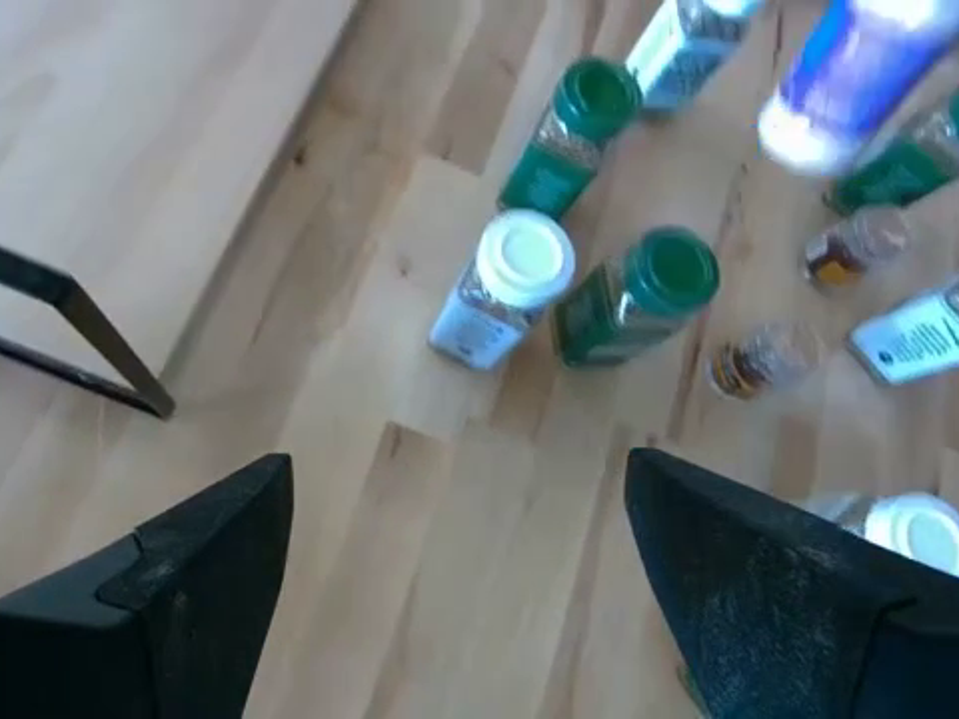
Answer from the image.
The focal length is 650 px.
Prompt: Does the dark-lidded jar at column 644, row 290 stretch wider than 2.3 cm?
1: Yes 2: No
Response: 1

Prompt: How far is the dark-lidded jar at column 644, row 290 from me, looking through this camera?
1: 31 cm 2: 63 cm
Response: 1

